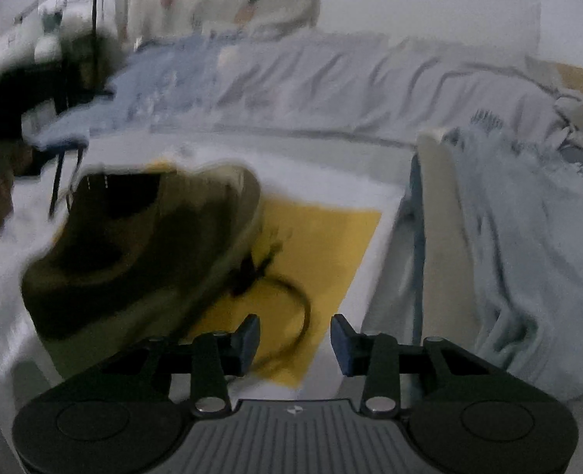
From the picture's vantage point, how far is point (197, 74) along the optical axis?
0.818m

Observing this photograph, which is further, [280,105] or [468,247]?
[280,105]

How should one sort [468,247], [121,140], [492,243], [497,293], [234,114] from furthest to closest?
1. [234,114]
2. [121,140]
3. [468,247]
4. [492,243]
5. [497,293]

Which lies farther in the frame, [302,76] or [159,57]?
[159,57]

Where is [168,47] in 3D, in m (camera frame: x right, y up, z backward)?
(-0.588, 0.916, -1.082)

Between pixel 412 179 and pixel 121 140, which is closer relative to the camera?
pixel 412 179

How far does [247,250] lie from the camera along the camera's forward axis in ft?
0.824

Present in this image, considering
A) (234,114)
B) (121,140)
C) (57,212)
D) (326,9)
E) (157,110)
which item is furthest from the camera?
(326,9)

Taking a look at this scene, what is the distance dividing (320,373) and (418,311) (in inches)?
4.05

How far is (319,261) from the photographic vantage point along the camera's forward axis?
0.243m

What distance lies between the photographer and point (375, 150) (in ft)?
1.715

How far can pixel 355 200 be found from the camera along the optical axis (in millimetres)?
319

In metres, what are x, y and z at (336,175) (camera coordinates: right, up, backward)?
(0.058, 0.080, -0.367)

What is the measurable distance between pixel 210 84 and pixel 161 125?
237 mm

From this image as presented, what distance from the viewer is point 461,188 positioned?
0.265 meters

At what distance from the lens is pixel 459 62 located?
672 mm

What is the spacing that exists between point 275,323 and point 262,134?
1.540ft

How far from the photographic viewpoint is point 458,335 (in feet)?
0.563

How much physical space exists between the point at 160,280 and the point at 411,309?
0.624 ft

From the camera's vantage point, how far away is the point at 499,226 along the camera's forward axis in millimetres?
189

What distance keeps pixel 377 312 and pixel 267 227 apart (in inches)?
5.54

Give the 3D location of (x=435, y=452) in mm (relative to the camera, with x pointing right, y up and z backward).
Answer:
(26, -38, -37)

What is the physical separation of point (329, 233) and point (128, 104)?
915mm
